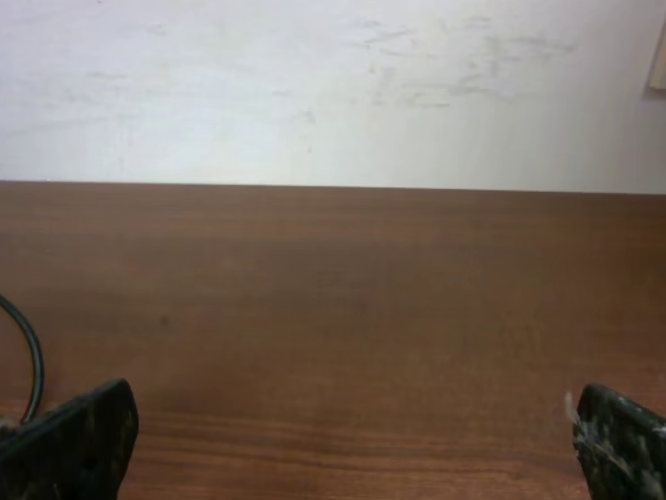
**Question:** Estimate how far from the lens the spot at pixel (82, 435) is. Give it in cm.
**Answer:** That's 7.9 centimeters.

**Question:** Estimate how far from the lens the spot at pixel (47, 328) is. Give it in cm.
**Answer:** That's 39.2 centimeters.

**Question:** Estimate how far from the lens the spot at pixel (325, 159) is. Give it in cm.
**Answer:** That's 60.8 centimeters.

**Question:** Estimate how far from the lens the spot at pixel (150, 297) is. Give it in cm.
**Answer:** That's 42.8 centimeters.

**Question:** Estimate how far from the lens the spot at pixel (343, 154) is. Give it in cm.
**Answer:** That's 60.4 centimeters.

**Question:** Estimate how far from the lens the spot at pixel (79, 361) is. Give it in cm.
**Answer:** That's 35.6 centimeters.

